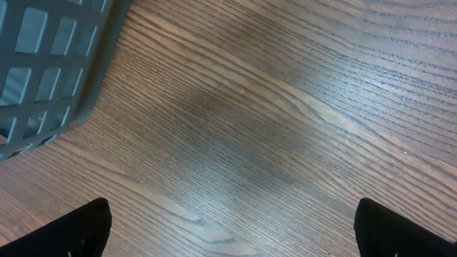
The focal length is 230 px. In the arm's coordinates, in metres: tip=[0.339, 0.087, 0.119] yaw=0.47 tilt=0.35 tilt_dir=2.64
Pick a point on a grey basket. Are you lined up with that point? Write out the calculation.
Grey basket: pixel (36, 113)
Spot straight below the gripper: (255, 142)
Error right in the picture ≈ -0.162 m
Error up in the picture ≈ 0.030 m
Picture right, in the arm's axes = (cos(yaw), sin(yaw)) = (cos(0.47), sin(0.47)) = (0.892, 0.453)
Picture up, in the arm's axes = (-sin(yaw), cos(yaw)) = (-0.453, 0.892)
Move = error right · picture right + error up · picture up = -0.162 · (0.892, 0.453) + 0.030 · (-0.453, 0.892) = (-0.158, -0.047) m
New position = tip + move = (0.339, 0.087) + (-0.158, -0.047) = (0.181, 0.040) m
Distance to move = √((-0.158)² + (-0.047)²) = 0.165 m
Lined up (within 0.02 m)? 0.165 ≥ 0.02, so no
